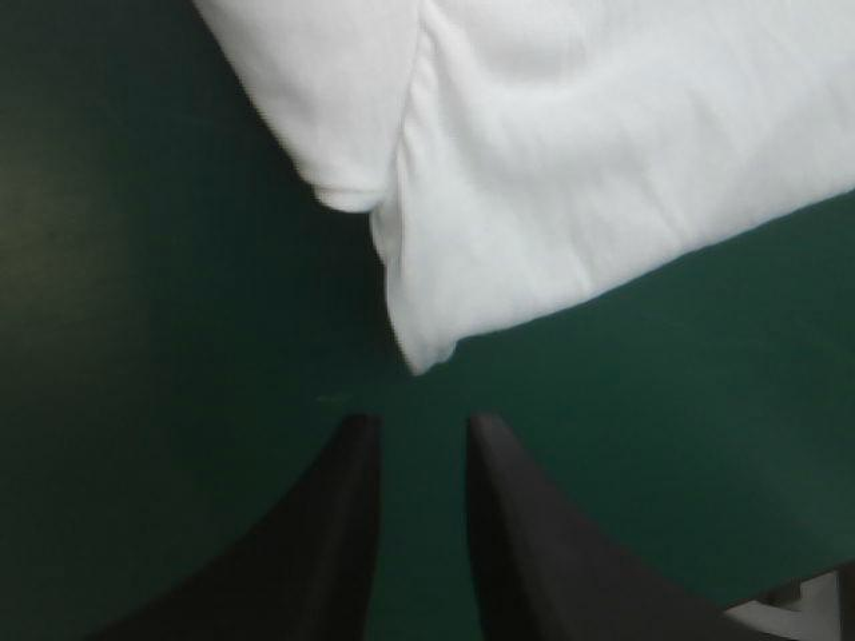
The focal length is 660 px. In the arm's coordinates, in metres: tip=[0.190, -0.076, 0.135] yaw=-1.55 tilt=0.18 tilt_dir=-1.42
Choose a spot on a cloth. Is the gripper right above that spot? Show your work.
Cloth: pixel (539, 150)
Spot straight below the gripper: (386, 332)
Offset right in the picture ≈ 0.033 m
Offset up in the picture ≈ 0.049 m
Picture right, in the arm's axes = (cos(yaw), sin(yaw)) = (cos(-1.55), sin(-1.55)) = (0.021, -1.000)
Picture up, in the arm's axes = (-sin(yaw), cos(yaw)) = (1.000, 0.021)
Move = offset right × picture right + offset up × picture up = 0.033 × (0.021, -1.000) + 0.049 × (1.000, 0.021) = (0.050, -0.032) m
New position = tip + move = (0.190, -0.076) + (0.050, -0.032) = (0.240, -0.108) m
Length of the move = √(0.050² + (-0.032)²) = 0.059 m
Lined up (within 0.02 m)? 0.059 ≥ 0.02, so no
